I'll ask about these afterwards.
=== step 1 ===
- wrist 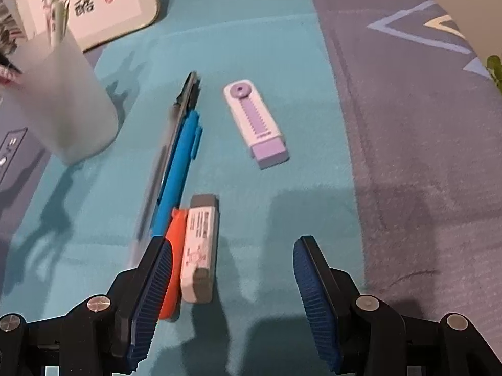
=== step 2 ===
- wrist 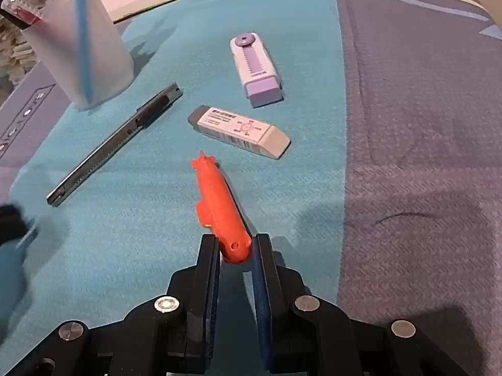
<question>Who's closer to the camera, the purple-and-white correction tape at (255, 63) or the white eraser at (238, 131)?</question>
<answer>white eraser</answer>
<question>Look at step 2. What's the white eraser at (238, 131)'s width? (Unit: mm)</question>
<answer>19</answer>
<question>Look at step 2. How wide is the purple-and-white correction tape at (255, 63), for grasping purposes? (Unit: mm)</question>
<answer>24</answer>
